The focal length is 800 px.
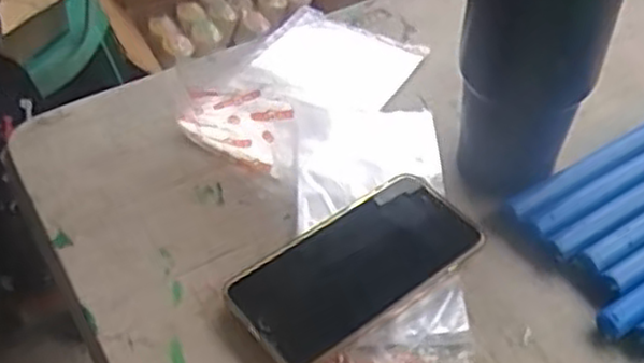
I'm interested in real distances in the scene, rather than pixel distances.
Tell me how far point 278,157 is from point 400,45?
0.17 metres

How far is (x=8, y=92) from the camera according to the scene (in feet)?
3.02

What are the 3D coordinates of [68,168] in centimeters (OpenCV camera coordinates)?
(-17.7, -0.9, 56.7)

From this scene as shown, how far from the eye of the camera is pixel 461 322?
0.47m

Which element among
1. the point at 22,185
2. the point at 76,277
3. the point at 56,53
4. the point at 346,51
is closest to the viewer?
the point at 76,277

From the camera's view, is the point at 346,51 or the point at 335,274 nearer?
the point at 335,274

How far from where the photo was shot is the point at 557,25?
44.3 centimetres

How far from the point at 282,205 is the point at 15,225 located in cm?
61.8

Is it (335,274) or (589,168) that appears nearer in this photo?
(335,274)

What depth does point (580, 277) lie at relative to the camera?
498 millimetres

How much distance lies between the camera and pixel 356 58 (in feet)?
2.12

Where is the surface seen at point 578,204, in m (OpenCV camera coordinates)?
(0.171, 0.015, 0.527)

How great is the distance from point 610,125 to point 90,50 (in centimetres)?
79.3

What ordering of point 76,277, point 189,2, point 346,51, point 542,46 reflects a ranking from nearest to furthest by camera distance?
point 542,46 < point 76,277 < point 346,51 < point 189,2

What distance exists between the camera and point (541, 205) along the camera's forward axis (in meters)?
0.53

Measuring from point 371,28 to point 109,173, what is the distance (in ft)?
0.84

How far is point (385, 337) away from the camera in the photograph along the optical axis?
46.6cm

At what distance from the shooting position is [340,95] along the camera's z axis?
0.60m

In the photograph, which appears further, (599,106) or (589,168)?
(599,106)

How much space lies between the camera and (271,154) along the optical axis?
21.65 inches

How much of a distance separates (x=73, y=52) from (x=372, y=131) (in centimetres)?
70.4

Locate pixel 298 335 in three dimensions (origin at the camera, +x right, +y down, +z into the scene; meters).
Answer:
(-0.014, 0.088, 0.460)

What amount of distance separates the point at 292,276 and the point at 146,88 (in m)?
0.21
